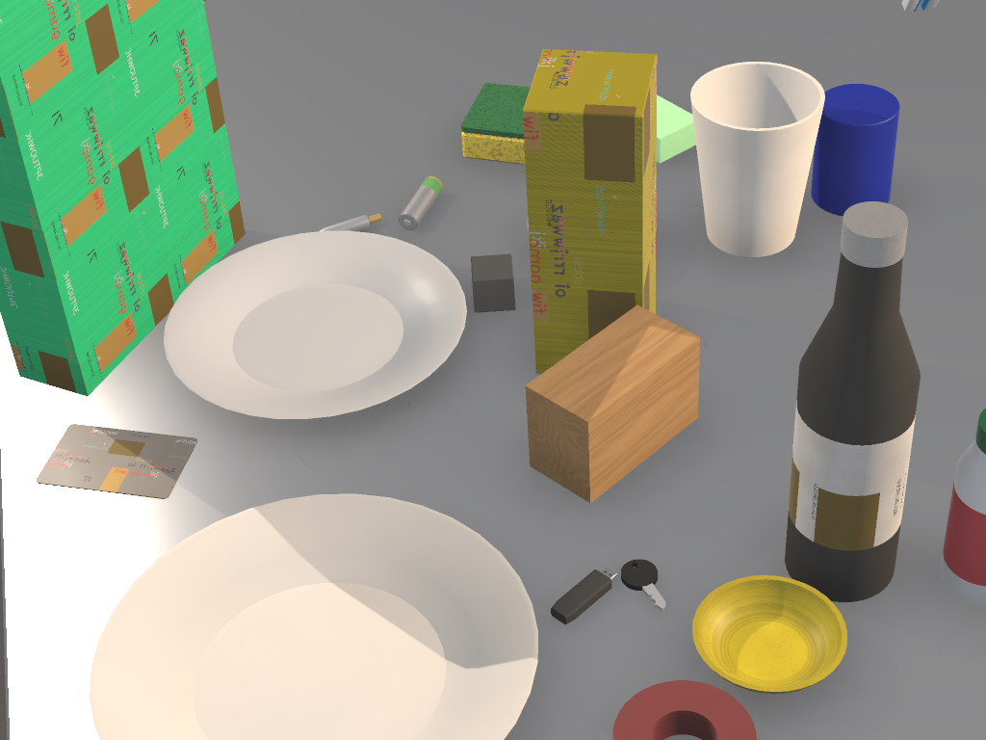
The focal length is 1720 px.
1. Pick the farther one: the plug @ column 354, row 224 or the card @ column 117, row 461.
The plug lies farther out.
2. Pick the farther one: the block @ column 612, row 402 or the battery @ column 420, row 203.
The battery lies farther out.
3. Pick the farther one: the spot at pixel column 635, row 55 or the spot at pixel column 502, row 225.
The spot at pixel column 502, row 225 lies farther out.
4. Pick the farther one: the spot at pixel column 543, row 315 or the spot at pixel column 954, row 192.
The spot at pixel column 954, row 192 lies farther out.
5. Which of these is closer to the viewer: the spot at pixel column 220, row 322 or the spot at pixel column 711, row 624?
The spot at pixel column 711, row 624 is the nearer one.
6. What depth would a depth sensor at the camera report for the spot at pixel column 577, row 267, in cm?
103.2 cm or so.
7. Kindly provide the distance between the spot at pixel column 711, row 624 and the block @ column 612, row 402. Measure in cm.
I get 14.0 cm.
